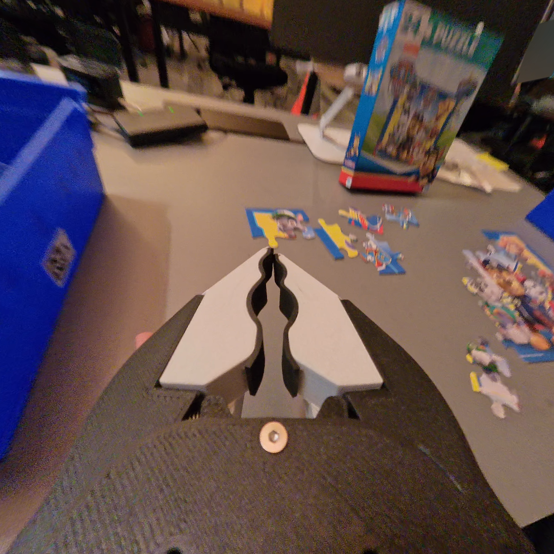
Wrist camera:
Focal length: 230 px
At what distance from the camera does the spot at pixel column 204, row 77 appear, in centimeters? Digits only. 280.1
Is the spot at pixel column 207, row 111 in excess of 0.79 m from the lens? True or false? False
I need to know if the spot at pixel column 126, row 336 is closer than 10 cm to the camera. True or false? False
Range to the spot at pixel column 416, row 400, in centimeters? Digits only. 6.1
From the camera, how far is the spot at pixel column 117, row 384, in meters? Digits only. 0.064
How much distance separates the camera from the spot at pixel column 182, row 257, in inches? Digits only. 9.9
